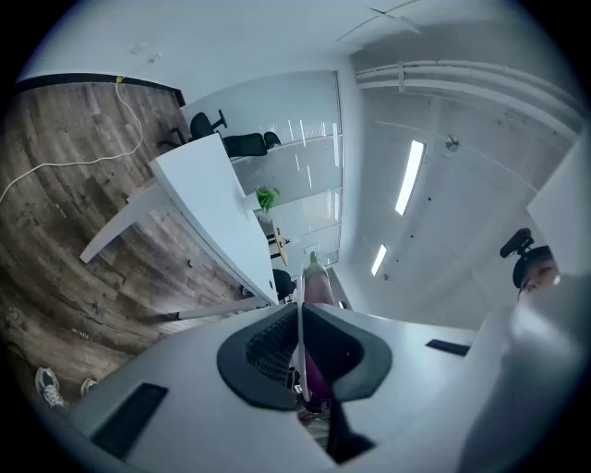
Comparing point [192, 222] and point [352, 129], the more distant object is point [352, 129].
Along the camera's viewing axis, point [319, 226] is 349 cm out.
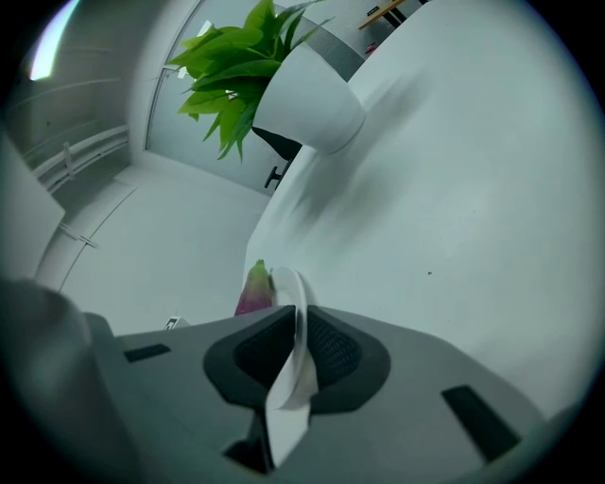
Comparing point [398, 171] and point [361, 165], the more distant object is point [361, 165].
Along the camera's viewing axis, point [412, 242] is 6 cm out.
